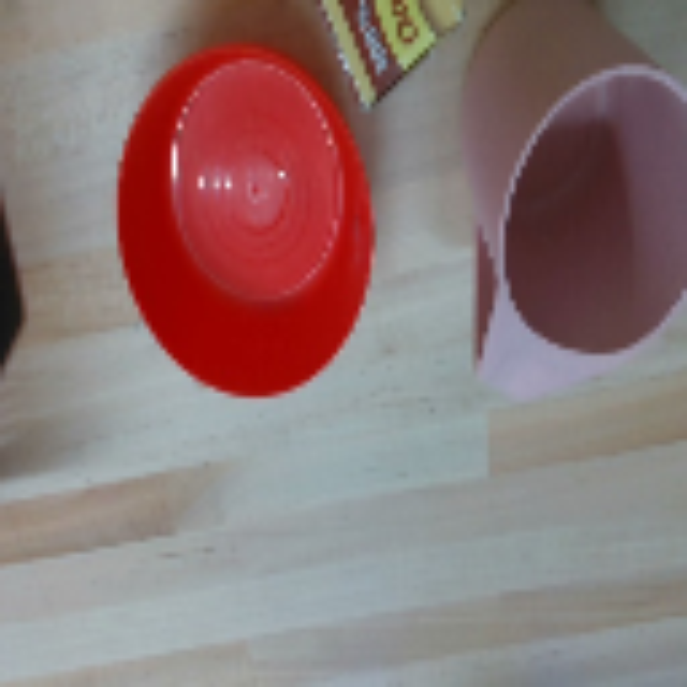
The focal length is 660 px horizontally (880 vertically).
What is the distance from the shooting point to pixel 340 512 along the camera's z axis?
41.4cm

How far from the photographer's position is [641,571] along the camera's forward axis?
17.00 inches

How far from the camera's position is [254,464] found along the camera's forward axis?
402mm

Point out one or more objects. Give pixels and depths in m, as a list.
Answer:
- pink recepticle (576, 228): 0.323 m
- red bowl (249, 217): 0.353 m

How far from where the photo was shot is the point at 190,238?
0.35m

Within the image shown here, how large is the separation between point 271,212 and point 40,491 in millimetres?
199

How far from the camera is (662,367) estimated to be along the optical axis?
0.38m

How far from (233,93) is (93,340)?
13.3cm

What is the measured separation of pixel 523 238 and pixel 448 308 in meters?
0.06

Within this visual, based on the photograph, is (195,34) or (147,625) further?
(147,625)

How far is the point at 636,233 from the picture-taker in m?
0.29

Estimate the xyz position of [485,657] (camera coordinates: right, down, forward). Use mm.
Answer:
(96, 161, 454)

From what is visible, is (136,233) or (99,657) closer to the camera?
(136,233)

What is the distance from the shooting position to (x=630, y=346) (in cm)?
26.3

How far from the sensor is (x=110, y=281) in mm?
363

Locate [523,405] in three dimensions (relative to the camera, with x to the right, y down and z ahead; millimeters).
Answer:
(105, 28, 390)

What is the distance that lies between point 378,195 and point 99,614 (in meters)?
0.28
